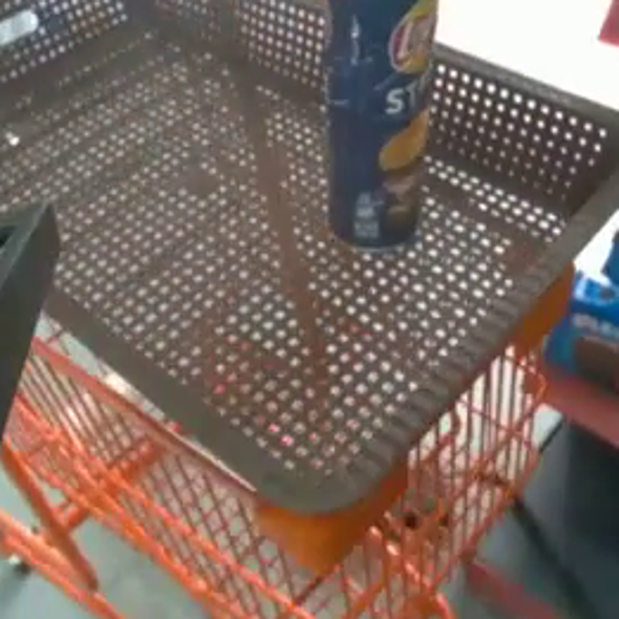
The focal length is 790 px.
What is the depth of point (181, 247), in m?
0.571
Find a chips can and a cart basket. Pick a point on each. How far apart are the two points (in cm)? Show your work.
Chips can: at (383, 105), depth ≈ 46.1 cm
Cart basket: at (107, 176), depth ≈ 62.0 cm
Offset in the image plane ≈ 19.9 cm
Depth offset = 62.0 − 46.1 = 15.9 cm
Straight-line distance = √(offset in the image plane² + depth offset²) = √(19.9² + 15.9²) = 25.5 cm
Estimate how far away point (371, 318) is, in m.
0.519
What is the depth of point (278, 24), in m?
0.661
